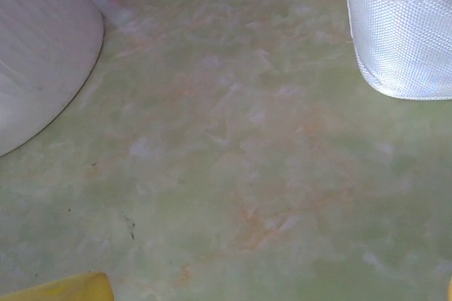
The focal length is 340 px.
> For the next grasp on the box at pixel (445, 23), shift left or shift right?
Right
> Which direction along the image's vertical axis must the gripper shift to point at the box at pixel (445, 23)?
Up
